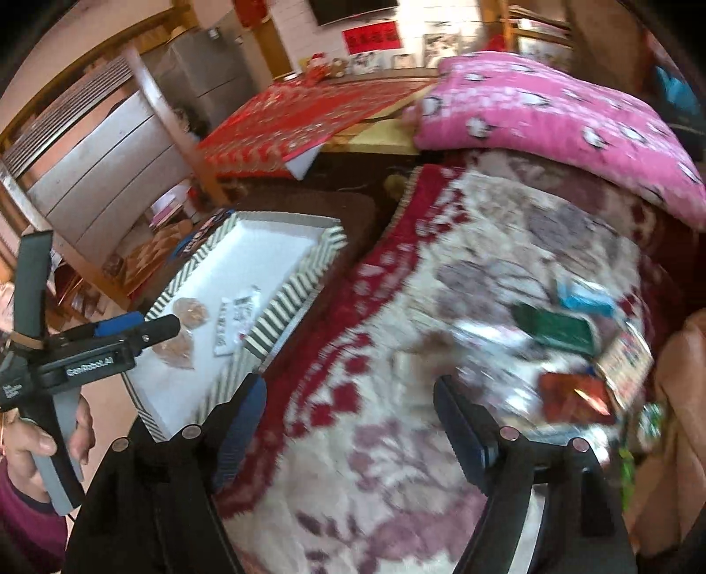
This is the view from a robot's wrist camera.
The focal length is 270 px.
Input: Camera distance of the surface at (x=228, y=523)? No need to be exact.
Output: approx. 19 cm
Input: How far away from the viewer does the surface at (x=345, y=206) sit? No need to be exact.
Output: approx. 40 cm
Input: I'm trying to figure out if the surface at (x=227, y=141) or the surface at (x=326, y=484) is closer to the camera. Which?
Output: the surface at (x=326, y=484)
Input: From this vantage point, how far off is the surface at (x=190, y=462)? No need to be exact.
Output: approx. 6 cm
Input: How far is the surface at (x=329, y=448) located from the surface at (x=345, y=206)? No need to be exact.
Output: approx. 33 cm
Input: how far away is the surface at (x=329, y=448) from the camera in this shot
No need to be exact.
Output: approx. 22 cm
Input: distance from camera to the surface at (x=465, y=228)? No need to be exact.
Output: approx. 32 cm
